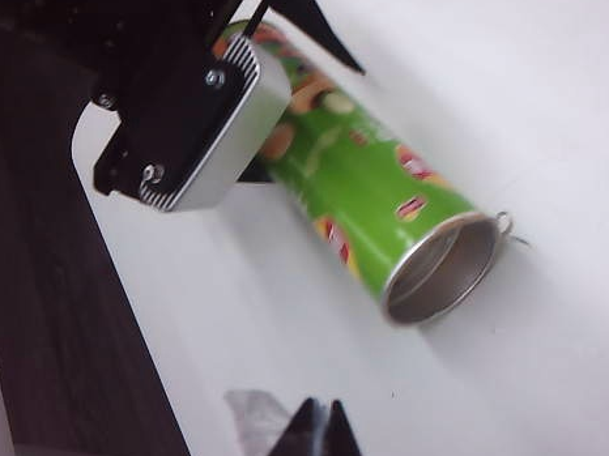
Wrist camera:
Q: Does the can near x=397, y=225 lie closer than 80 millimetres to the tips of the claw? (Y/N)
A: N
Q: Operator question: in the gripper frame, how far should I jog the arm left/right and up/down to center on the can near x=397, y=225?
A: right by 15 millimetres, down by 74 millimetres
